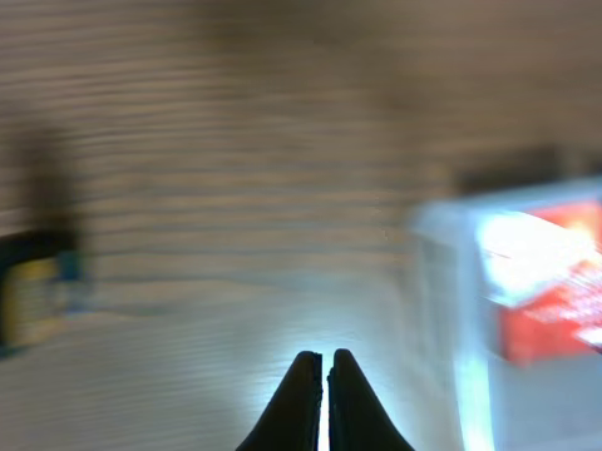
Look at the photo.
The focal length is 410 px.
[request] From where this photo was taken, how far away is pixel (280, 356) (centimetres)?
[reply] 24.4 centimetres
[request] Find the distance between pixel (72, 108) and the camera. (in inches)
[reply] 8.7 inches
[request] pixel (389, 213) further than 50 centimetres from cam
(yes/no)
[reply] No
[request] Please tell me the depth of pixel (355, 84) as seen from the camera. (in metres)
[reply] 0.228 metres
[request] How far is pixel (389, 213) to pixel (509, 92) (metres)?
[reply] 0.101 metres
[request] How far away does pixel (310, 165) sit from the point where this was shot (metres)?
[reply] 0.232 metres
